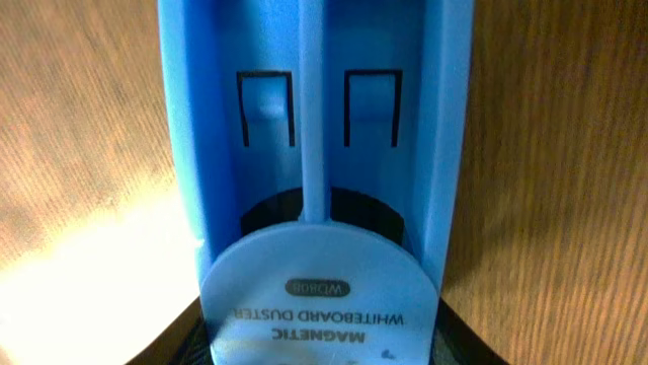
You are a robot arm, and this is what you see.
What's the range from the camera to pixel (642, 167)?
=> 8.4 centimeters
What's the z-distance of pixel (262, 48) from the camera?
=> 6.5 centimeters
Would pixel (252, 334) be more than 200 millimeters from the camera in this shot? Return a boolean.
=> false
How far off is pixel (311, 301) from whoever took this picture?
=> 6.6 centimeters
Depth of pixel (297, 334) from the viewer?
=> 6.8 centimeters
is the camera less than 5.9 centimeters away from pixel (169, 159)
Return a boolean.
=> false
